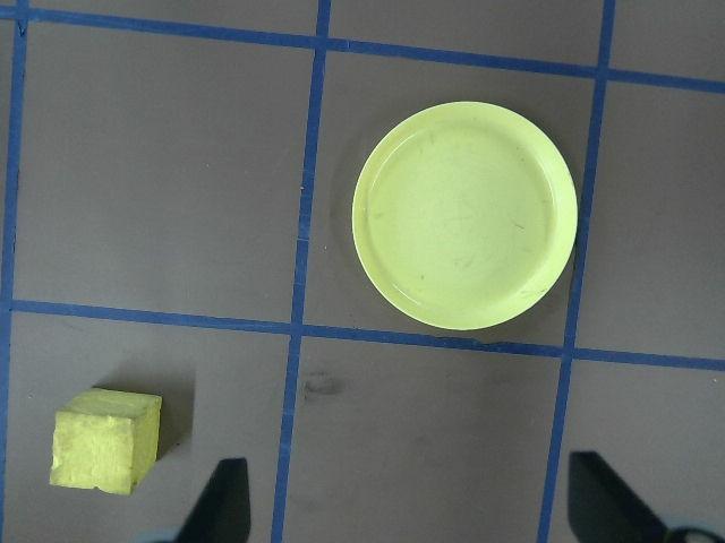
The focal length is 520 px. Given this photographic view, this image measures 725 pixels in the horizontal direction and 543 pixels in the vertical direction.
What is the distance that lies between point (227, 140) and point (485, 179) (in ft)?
0.712

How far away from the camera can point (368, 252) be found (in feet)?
1.431

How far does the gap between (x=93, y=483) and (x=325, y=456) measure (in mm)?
183

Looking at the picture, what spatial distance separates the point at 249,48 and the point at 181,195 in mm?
133

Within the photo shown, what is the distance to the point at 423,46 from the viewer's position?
0.431 meters

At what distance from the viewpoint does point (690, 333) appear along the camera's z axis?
46.1 cm

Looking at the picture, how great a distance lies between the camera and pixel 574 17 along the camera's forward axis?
43.4cm

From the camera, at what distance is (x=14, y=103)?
42.4 centimetres

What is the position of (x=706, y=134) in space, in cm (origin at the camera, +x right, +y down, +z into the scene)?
(29.0, -11.7, 44.6)

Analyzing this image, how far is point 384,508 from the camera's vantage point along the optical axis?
46.6 centimetres

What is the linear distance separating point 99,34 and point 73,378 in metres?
0.286

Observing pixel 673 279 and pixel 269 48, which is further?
pixel 673 279

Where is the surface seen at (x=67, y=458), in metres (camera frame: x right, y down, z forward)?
(-0.225, 0.141, 0.392)

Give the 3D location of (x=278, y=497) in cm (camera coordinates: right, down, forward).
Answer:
(-7.8, 20.0, 46.2)

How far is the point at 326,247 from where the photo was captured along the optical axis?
0.443 m

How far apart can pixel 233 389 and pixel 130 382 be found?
88 mm

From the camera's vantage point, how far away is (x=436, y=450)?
0.463 meters

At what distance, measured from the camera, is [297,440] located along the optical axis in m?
0.458
